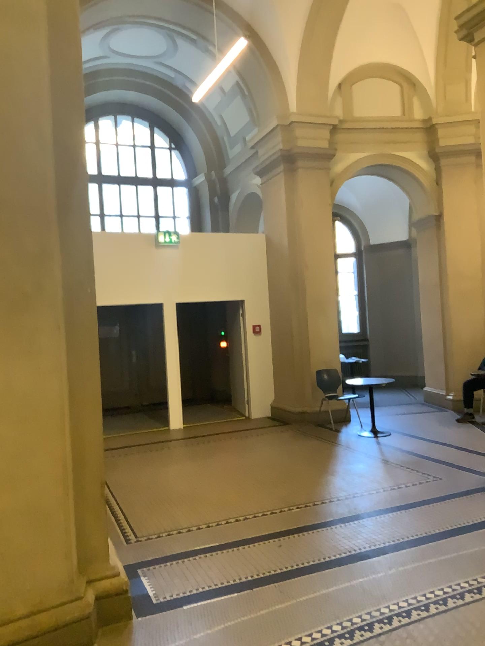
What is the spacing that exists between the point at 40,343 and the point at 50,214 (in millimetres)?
695

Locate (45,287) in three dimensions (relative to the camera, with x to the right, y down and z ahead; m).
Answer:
(-1.01, -0.15, 2.78)

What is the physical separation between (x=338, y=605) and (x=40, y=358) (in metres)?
2.08

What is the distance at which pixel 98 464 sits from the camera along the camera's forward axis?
306cm

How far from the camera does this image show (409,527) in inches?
156

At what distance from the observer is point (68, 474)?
280 cm

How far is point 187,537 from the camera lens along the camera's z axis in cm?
399

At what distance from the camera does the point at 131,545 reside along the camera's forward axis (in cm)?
384

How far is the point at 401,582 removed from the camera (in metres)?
3.17

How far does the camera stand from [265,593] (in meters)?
3.14

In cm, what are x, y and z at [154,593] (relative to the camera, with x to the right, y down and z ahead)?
(-51, 162, 316)

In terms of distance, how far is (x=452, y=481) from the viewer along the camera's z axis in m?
4.81

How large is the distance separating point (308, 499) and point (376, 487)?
25.7 inches

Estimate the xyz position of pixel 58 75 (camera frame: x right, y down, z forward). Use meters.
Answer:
(-0.98, -1.28, 2.88)

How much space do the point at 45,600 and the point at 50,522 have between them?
37 cm

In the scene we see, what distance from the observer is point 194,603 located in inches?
120
